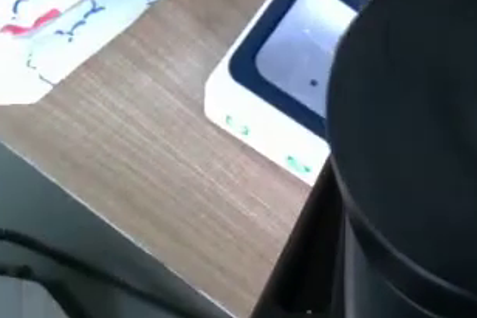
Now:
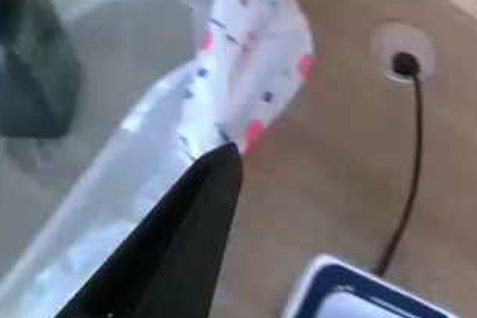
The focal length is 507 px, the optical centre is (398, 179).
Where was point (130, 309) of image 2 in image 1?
on the gripper
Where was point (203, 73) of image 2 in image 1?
out of view
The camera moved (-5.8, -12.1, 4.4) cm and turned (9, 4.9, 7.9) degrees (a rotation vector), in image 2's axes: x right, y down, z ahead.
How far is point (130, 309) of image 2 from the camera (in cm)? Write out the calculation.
Match in image 1: it moves with the camera, so can't triangulate
Estimated depth ~ 7.7 cm
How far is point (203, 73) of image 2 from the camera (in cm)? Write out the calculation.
Match in image 1: out of view, so can't triangulate
Estimated depth ~ 29.4 cm
